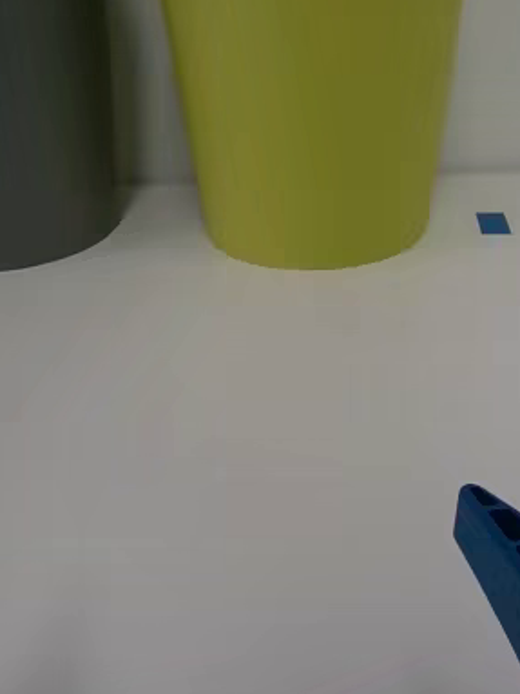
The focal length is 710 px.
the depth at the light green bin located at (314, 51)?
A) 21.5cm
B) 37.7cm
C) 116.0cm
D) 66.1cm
B
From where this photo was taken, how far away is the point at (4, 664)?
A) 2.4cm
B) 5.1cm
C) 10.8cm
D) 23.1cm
D
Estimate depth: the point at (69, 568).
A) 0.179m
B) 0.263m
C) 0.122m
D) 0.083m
B
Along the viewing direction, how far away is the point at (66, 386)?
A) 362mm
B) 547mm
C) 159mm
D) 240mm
A
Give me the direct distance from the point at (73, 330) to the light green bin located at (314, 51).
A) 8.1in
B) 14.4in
A
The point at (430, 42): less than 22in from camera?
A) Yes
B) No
A
